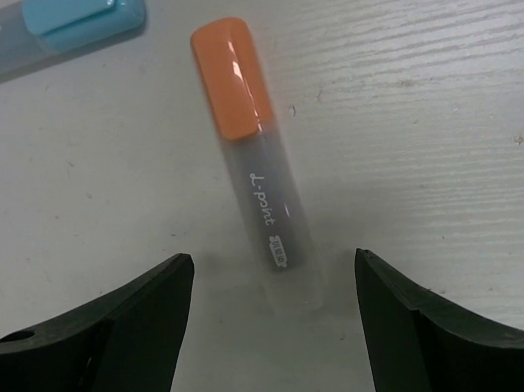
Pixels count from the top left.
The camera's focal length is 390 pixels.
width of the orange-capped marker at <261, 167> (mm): 24
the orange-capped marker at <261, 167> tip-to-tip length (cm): 12.0
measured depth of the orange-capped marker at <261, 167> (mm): 150
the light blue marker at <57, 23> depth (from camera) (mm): 152
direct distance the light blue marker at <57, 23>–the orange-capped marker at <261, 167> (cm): 9.8
